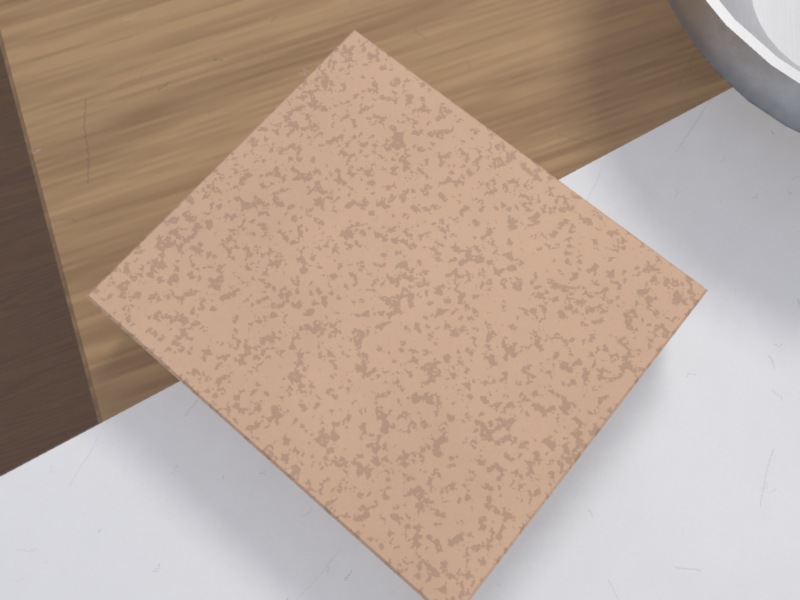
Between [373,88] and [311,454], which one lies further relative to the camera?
[373,88]

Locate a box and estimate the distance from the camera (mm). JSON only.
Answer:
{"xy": [400, 314], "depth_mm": 215}

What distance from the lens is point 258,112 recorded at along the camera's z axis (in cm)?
27.4

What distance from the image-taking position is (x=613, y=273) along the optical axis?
21.9cm

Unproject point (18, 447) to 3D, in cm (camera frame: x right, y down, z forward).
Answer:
(-45.2, 17.5, 94.6)

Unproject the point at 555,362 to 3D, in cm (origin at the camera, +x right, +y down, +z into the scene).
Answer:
(4.1, 1.7, 21.2)

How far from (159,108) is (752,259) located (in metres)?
0.204

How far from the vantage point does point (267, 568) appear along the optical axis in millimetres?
230

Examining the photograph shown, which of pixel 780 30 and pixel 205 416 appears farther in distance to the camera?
pixel 780 30

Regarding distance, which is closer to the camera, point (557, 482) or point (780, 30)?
point (557, 482)

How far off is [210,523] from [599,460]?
11.7cm

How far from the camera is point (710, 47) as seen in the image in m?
0.228

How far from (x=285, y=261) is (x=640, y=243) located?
98mm

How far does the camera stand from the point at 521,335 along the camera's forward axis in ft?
0.701

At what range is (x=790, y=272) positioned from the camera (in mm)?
257

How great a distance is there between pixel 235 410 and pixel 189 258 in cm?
4.5

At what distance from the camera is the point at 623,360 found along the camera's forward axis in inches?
8.34

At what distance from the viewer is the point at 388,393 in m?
0.209
